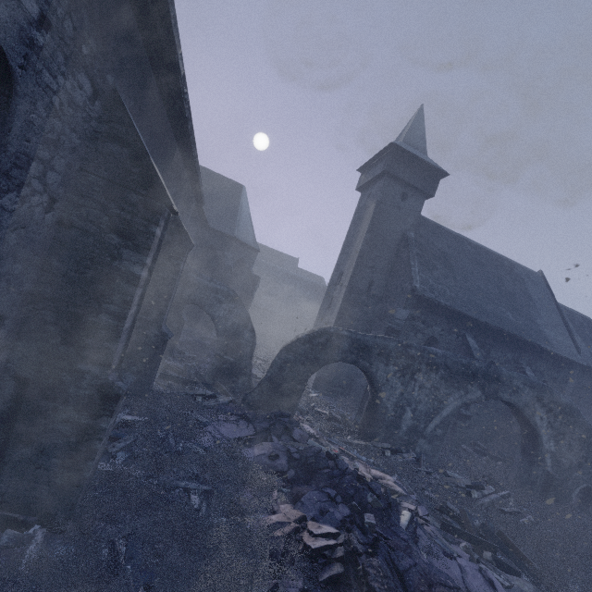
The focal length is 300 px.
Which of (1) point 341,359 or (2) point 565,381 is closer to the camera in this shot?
(1) point 341,359

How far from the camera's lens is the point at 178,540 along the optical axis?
446cm

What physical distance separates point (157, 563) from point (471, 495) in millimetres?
9810

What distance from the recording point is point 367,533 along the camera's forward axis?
5.95 metres

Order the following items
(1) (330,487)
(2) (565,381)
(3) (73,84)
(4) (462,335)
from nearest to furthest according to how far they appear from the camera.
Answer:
(3) (73,84) < (1) (330,487) < (4) (462,335) < (2) (565,381)

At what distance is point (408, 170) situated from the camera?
18.1 m

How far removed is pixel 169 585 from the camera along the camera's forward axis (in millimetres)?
3859

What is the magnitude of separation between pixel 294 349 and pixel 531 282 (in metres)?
20.9

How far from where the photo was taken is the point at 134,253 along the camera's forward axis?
4297 mm

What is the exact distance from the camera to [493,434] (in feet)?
57.4

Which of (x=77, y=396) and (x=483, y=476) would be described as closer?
(x=77, y=396)

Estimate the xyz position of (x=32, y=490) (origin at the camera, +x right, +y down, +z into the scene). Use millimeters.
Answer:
(-3699, 2737, 4160)

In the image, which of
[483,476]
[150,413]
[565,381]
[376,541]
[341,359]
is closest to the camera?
[376,541]

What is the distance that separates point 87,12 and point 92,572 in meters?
6.31

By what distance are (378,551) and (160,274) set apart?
7.99 metres

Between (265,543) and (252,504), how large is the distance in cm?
86

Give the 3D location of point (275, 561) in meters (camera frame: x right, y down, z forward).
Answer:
(-0.34, 4.29, 4.80)

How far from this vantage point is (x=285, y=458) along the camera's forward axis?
7691 mm

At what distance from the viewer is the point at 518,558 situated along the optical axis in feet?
23.7

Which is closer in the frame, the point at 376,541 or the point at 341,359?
the point at 376,541

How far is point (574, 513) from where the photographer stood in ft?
40.2

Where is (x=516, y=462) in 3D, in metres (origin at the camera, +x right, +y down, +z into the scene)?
(9.78, 7.40, 13.12)

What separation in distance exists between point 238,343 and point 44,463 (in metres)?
7.45
